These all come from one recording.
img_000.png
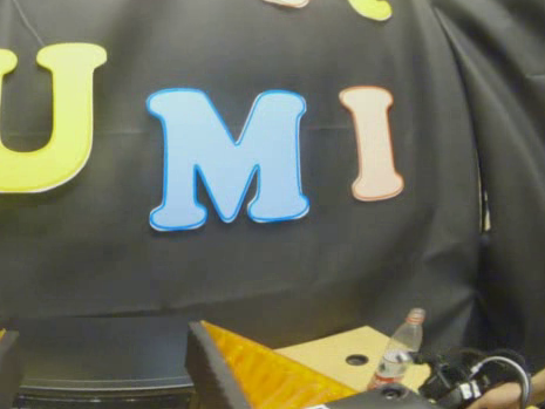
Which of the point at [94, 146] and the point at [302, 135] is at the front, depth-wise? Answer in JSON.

{"result": "point at [94, 146]"}

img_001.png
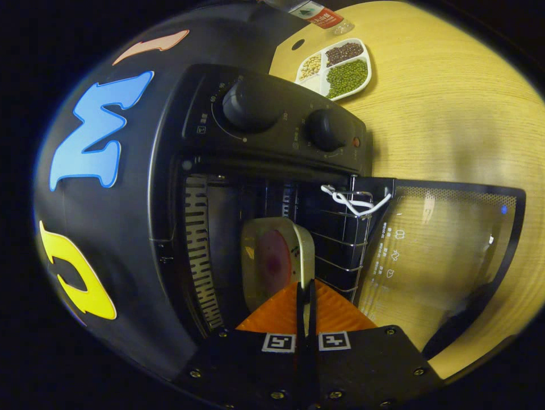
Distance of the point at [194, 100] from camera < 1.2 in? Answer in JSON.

{"result": false}

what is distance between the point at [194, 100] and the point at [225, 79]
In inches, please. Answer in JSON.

{"result_in": 1.0}

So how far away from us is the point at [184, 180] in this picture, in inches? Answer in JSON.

{"result_in": 3.5}

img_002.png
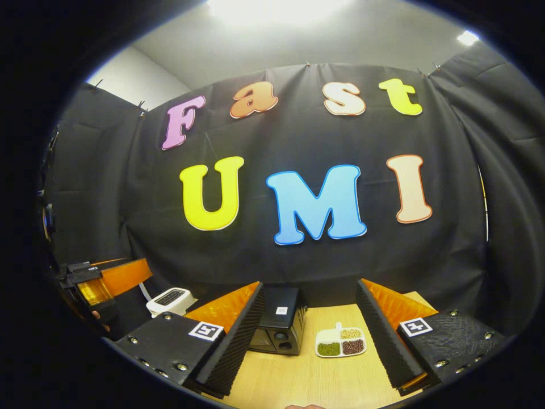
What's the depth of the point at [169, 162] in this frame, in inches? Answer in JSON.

{"result_in": 29.9}

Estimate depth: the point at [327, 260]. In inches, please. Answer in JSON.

{"result_in": 23.9}

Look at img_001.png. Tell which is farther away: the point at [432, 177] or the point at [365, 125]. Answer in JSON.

{"result": "point at [365, 125]"}

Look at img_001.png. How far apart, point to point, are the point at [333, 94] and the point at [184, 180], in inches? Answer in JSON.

{"result_in": 8.8}

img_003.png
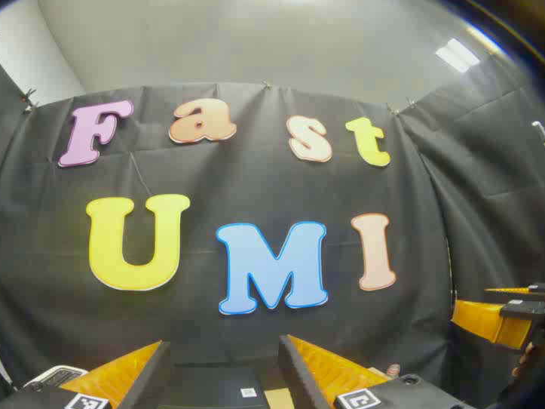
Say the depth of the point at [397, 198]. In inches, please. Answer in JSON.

{"result_in": 38.6}

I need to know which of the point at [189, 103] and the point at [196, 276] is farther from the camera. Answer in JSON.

{"result": "point at [189, 103]"}

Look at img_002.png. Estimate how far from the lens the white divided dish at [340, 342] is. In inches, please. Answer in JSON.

{"result_in": 14.6}

